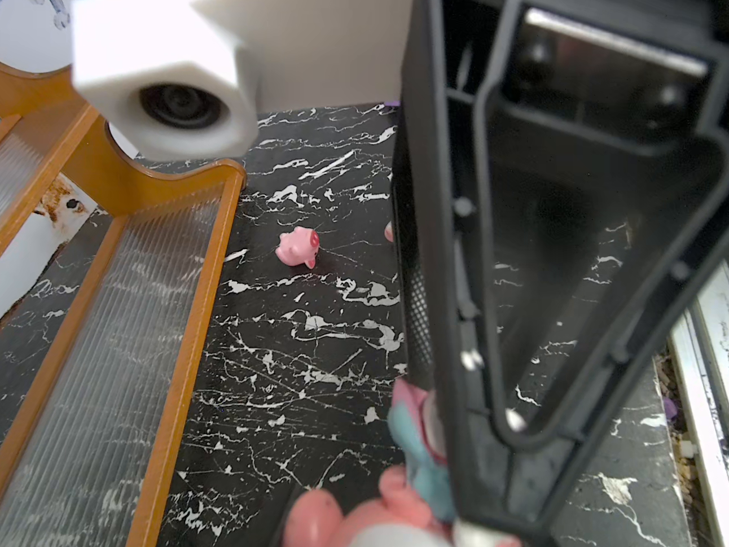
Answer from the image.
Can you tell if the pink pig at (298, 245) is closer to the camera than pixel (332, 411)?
No
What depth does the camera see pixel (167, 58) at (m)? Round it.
0.07 m
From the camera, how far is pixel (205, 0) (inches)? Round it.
3 in
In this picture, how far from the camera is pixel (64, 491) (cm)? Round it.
33 cm
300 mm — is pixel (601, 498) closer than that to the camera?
Yes
